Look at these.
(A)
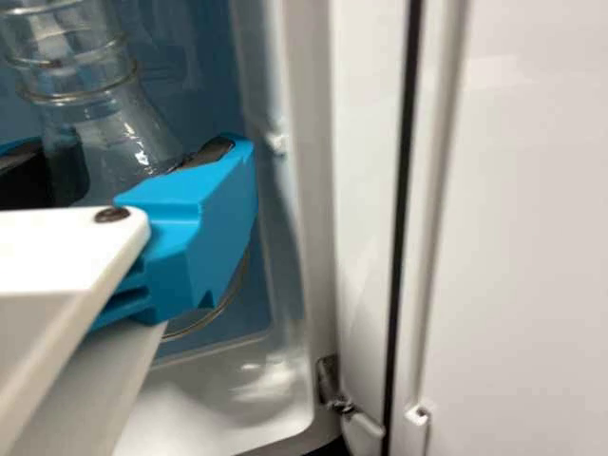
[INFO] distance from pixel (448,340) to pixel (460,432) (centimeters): 4
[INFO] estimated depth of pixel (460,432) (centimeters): 16
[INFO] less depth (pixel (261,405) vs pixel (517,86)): pixel (517,86)
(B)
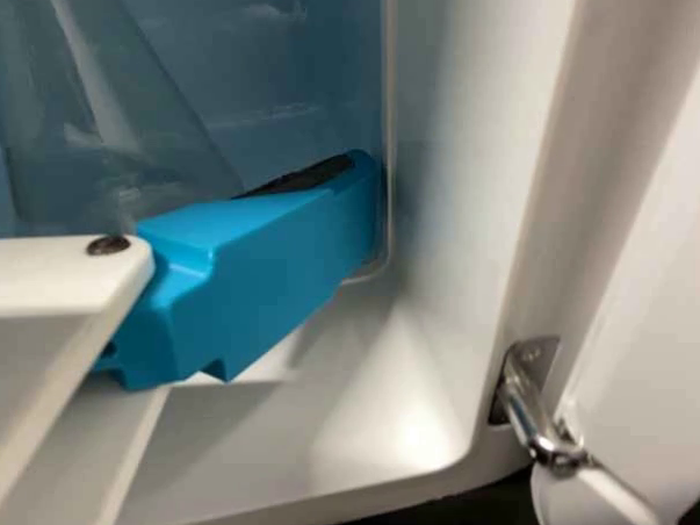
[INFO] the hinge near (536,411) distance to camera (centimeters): 12
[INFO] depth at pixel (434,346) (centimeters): 15
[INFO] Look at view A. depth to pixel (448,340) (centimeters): 15
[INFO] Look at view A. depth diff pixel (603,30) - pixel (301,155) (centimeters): -7
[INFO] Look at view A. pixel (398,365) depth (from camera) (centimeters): 17
